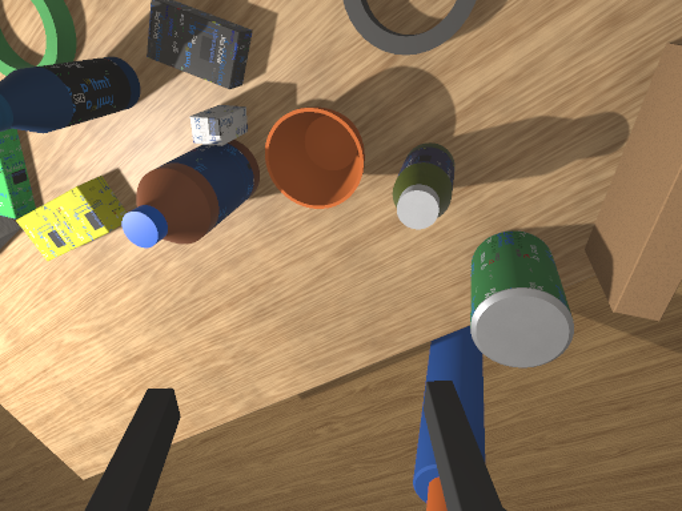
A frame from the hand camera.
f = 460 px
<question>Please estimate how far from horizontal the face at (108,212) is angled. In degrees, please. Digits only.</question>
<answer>90</answer>
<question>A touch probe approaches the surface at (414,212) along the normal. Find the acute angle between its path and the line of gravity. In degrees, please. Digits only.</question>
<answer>0</answer>
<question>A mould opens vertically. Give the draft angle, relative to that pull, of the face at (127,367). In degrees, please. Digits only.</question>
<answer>90</answer>
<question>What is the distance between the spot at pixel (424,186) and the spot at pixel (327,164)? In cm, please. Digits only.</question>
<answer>14</answer>
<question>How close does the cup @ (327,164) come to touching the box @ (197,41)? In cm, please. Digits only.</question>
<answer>6</answer>
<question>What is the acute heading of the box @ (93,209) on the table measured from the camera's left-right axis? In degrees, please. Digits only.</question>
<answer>27</answer>
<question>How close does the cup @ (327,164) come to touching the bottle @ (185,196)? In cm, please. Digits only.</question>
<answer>4</answer>
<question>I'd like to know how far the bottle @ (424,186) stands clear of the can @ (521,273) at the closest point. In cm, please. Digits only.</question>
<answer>6</answer>
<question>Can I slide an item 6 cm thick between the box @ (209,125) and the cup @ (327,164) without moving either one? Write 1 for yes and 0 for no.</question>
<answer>0</answer>
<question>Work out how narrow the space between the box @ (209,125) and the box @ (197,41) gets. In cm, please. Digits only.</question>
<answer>2</answer>
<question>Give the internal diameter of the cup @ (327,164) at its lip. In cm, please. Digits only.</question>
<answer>8</answer>
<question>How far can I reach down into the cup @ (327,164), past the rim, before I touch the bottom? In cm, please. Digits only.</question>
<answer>6</answer>
